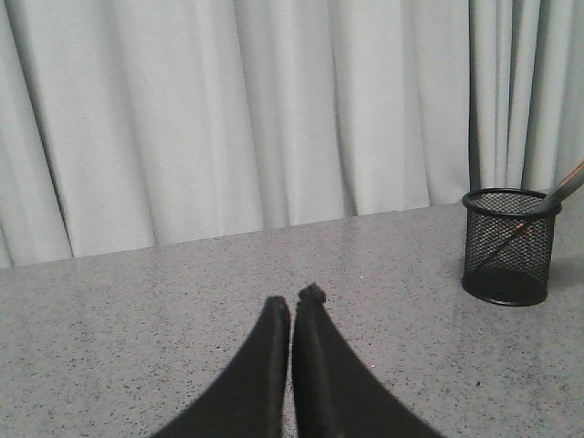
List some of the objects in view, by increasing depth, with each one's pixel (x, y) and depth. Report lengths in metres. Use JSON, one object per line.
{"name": "black mesh pen holder", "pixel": [508, 247], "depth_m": 0.432}
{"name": "white curtain", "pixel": [127, 124], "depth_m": 0.580}
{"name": "white curtain", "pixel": [526, 128], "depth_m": 0.756}

